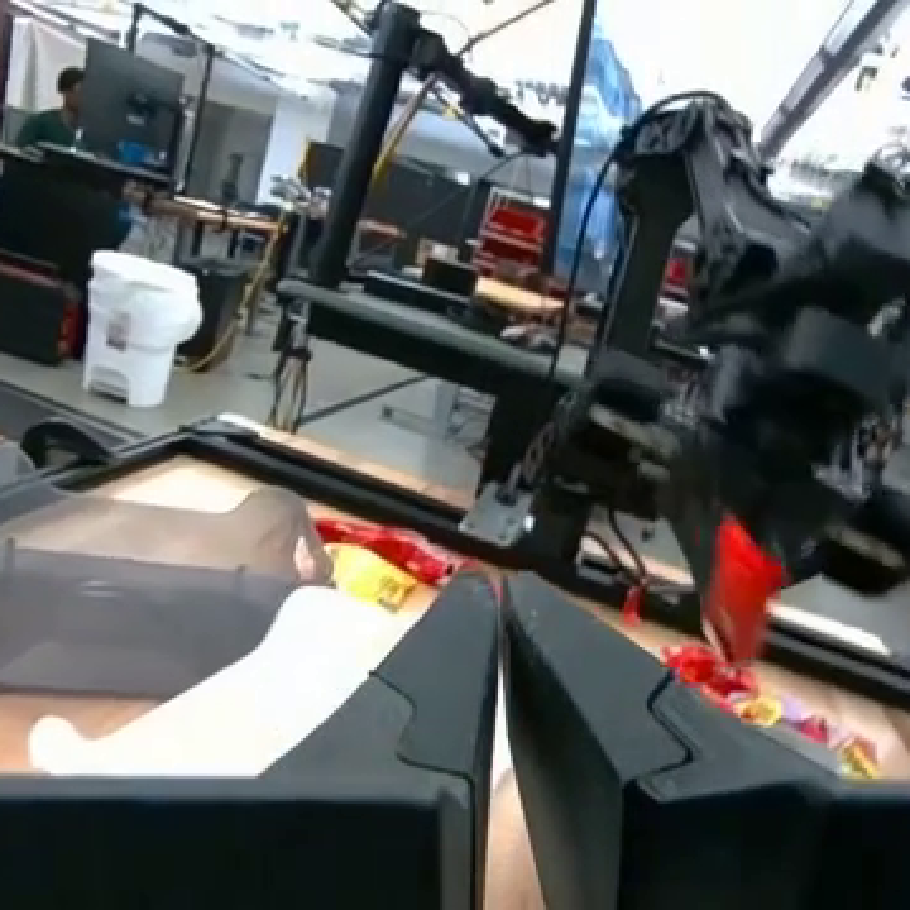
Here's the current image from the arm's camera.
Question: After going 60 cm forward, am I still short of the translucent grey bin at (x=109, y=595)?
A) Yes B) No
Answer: B

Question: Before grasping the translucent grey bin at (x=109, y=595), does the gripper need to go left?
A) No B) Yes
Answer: B

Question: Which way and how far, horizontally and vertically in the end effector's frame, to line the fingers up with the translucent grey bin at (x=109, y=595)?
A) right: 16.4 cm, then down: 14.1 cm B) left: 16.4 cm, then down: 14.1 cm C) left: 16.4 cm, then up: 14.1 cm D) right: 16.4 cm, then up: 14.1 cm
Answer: B

